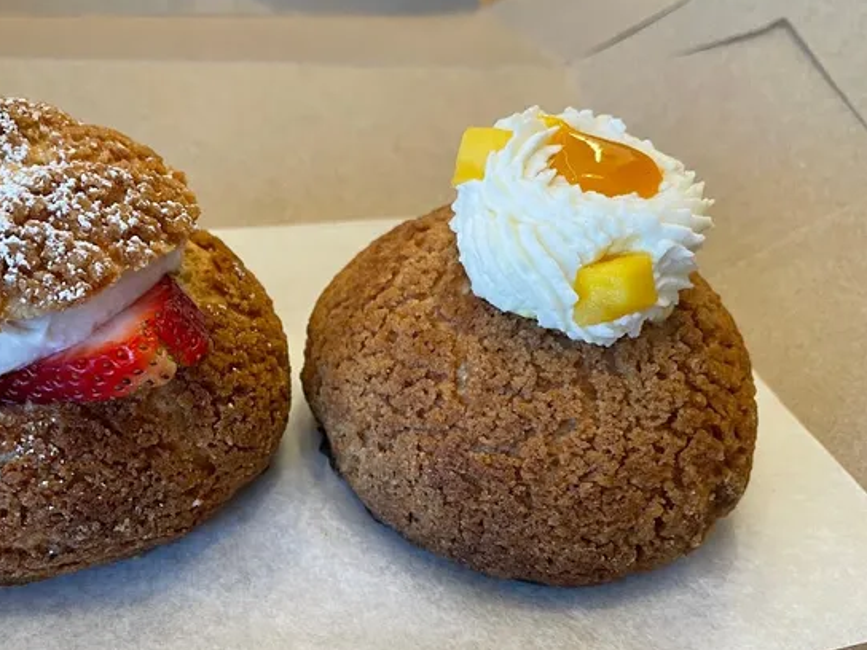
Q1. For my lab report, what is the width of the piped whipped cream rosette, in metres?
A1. The piped whipped cream rosette is roughly 0.039m across.

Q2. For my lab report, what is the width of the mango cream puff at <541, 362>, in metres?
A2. The mango cream puff at <541, 362> is roughly 0.069m across.

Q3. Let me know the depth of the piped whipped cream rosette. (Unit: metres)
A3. The distance between the lens and the piped whipped cream rosette is 0.242m.

